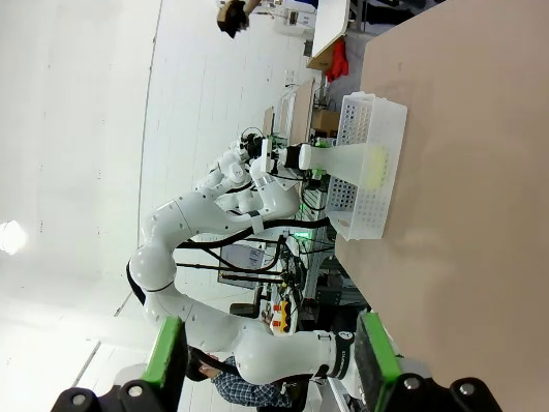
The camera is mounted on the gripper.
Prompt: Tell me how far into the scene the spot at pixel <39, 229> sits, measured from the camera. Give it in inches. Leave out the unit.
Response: 155.1

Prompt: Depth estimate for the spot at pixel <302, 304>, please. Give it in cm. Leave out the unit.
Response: 222.5

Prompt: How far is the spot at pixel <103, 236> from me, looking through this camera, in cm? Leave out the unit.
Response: 411.7

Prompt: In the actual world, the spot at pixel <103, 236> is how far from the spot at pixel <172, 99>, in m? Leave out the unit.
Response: 1.787

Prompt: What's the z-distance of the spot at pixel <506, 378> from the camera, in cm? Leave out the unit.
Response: 32.3

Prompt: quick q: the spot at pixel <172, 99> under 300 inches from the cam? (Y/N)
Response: Y.

